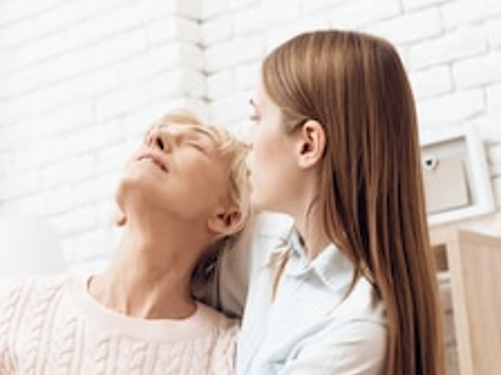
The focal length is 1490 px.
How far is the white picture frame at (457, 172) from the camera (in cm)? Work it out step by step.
Edges: (448, 134), (461, 220)
True size: about 19.1 cm
Apparent size = sqrt((461 - 448)^2 + (220 - 134)^2) = 87 px
Distance from the camera = focal length * true size / apparent size = 1490 * 19.1 / 87 = 327.1 cm
